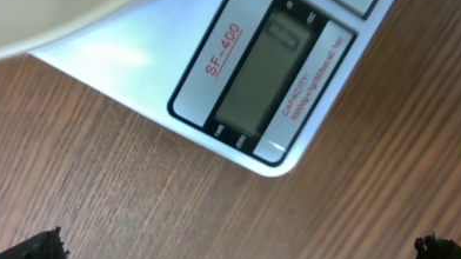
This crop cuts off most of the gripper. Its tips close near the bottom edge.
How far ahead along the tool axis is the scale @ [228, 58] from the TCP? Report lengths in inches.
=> 3.1 inches
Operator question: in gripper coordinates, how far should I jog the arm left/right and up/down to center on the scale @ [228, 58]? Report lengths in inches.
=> left by 0.3 inches; up by 1.1 inches
